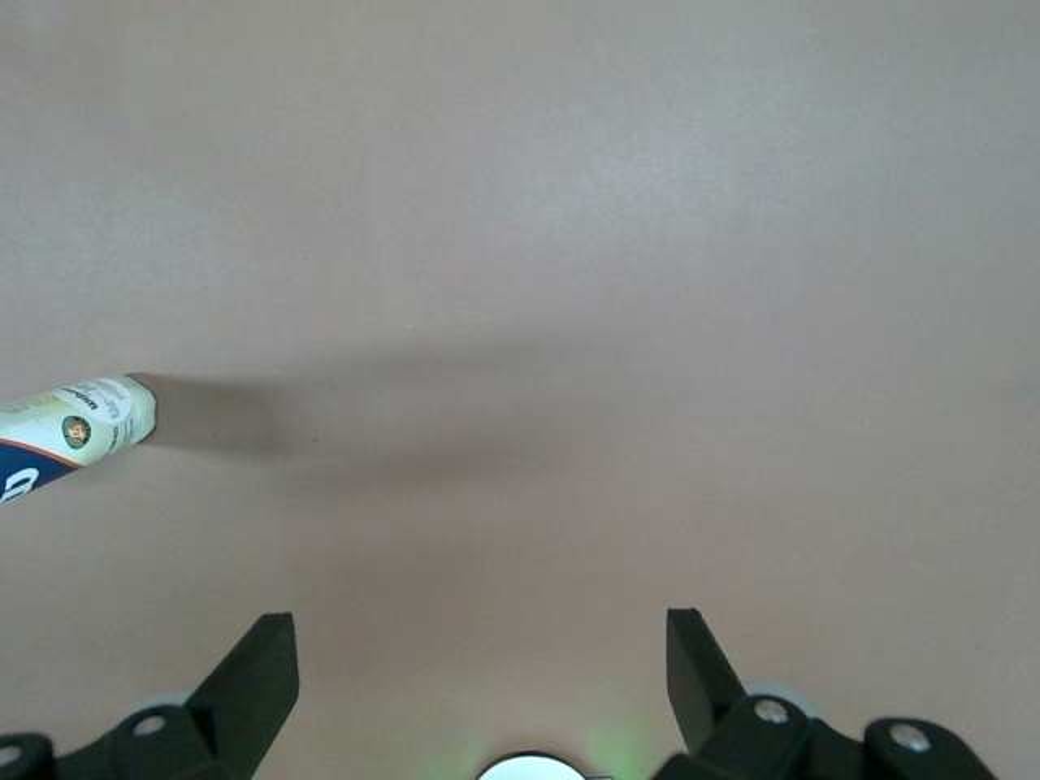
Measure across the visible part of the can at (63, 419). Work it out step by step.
True size ≈ 6.6 cm
Edges: (51, 393), (84, 465)
Size in pixels = √((84 − 51)² + (465 − 393)²) = 79 px
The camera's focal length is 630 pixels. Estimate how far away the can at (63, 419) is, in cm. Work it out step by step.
Distance from the camera = focal length × true size / size in pixels = 630 × 6.6 / 79 = 52.6 cm
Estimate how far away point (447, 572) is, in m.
0.658
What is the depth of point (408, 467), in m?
0.634
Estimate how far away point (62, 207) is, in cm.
58.9
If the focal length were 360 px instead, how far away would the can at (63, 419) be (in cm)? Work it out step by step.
Distance from the camera = focal length × true size / size in pixels = 360 × 6.6 / 79 = 30.1 cm
